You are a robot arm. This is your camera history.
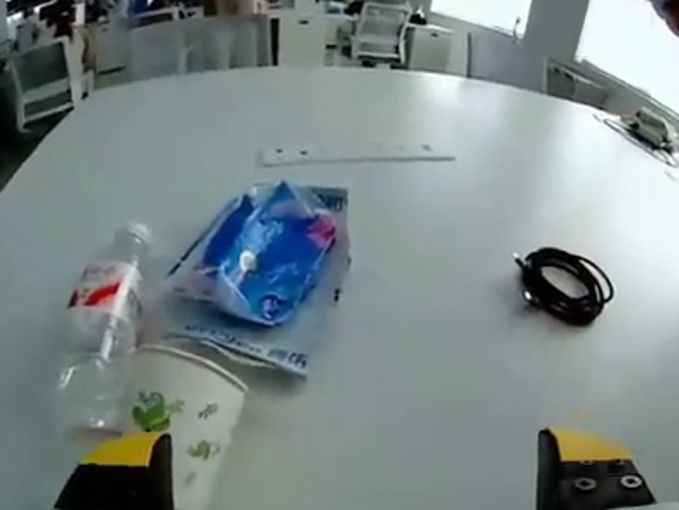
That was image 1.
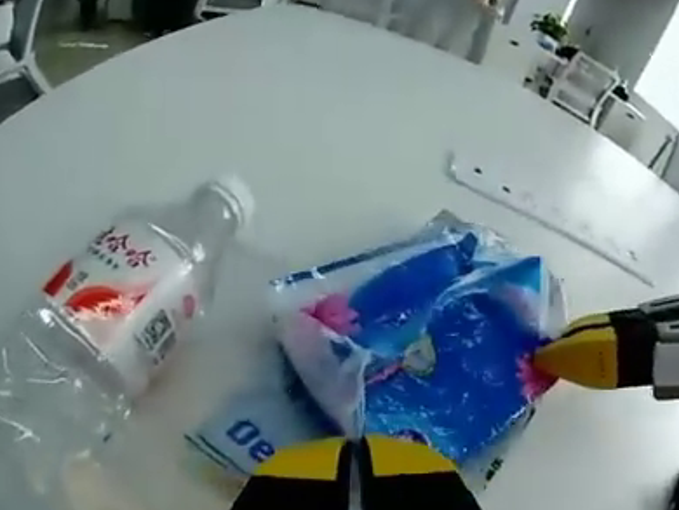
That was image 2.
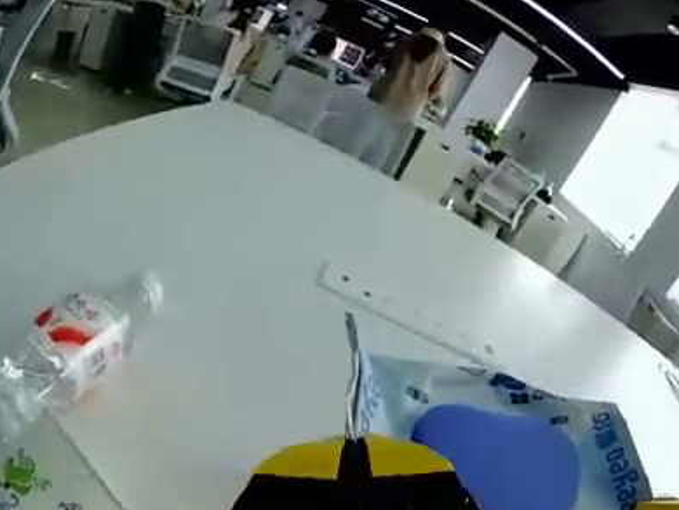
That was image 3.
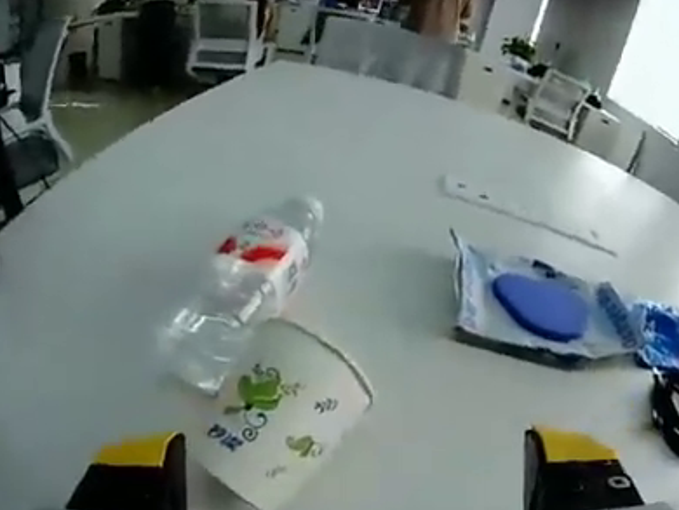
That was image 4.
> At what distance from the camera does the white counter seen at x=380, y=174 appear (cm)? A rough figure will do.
Roughly 45 centimetres from the viewpoint.
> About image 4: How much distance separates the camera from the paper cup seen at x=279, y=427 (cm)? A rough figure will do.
I'd estimate 14 centimetres.
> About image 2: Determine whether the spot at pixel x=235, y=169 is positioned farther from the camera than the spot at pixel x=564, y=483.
Yes.
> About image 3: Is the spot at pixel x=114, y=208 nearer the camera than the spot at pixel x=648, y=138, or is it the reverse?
The spot at pixel x=114, y=208 sits closer.
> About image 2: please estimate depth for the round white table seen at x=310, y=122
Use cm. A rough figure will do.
I'd estimate 33 centimetres.
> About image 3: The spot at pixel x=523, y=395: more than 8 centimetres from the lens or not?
Yes.
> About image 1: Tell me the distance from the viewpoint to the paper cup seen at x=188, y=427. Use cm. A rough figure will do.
I'd say 16 centimetres.
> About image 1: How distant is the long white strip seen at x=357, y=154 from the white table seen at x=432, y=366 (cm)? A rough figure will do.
Approximately 34 centimetres.
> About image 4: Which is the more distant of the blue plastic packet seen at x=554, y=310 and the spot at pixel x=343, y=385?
The blue plastic packet seen at x=554, y=310, it's more distant.
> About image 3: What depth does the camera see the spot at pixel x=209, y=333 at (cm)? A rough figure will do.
Its depth is about 30 centimetres.
